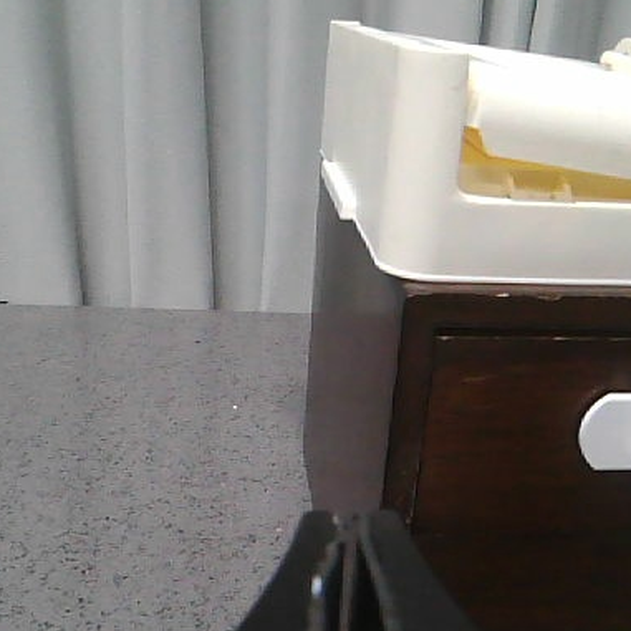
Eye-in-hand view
Operator: For alignment with the white tray located at (403, 191), how should the TCP move across and up or down in its own frame (cm)? Roughly is fine.
Robot: 2 centimetres to the right, 2 centimetres up
Operator: What depth would a depth sensor at the camera report for the white tray located at (403, 191) (cm)? Roughly is fine.
Robot: approx. 27 centimetres
